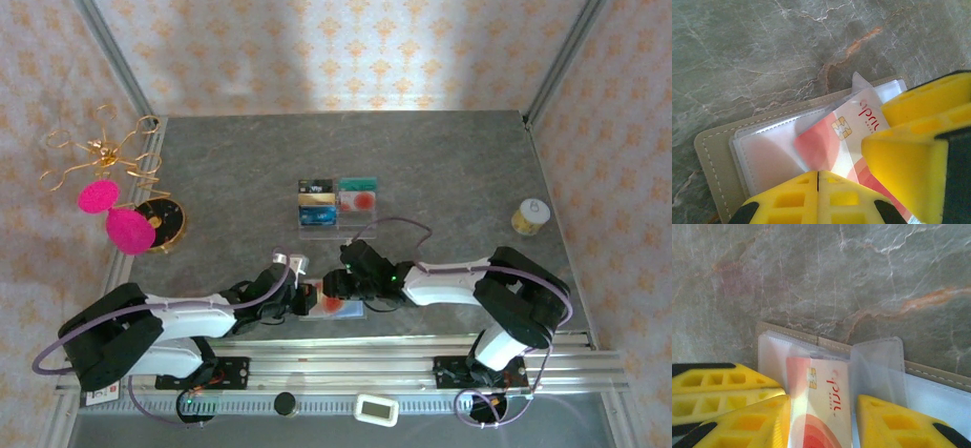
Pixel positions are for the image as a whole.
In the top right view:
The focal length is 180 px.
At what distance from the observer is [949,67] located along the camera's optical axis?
220 millimetres

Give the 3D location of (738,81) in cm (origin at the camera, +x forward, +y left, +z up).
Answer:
(9.0, 4.0, 1.5)

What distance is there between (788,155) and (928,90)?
0.088m

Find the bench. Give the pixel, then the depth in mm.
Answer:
[765,46], 100 mm

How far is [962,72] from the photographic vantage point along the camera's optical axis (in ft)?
0.362

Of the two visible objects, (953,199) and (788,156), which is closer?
(953,199)

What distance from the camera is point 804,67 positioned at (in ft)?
0.366

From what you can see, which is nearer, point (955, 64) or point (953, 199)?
point (953, 199)

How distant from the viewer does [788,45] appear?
0.354 feet

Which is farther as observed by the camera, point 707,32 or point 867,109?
point 867,109

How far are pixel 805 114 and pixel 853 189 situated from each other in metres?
0.049

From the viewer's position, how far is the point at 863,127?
10.6 cm

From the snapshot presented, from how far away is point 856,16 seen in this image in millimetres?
143

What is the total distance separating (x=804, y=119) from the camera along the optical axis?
0.339 ft

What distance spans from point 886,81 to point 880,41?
0.117 ft

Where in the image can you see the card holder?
[714, 154]

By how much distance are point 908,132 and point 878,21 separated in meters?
0.122

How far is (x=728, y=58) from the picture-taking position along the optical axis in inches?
3.52

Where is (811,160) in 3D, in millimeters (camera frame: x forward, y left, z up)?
(96, 4, -25)
